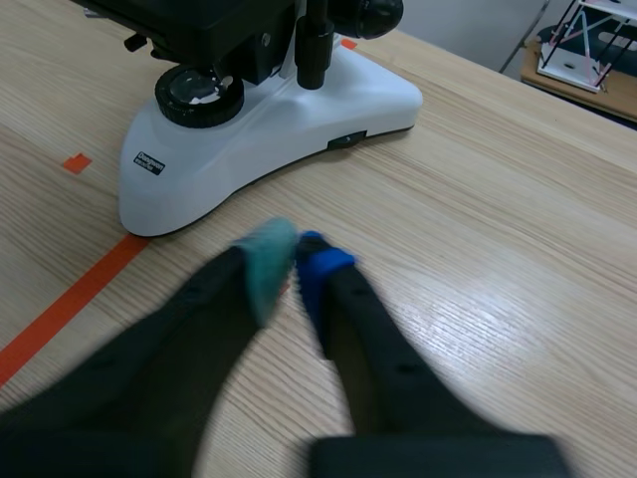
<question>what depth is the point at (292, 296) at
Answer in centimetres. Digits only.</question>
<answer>30.0</answer>
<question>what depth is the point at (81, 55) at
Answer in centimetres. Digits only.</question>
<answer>42.1</answer>
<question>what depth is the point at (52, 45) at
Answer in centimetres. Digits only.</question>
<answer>42.5</answer>
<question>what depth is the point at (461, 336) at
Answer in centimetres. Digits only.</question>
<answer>29.9</answer>
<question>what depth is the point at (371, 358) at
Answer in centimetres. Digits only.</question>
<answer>7.0</answer>
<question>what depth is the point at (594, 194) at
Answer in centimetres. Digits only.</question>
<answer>39.6</answer>
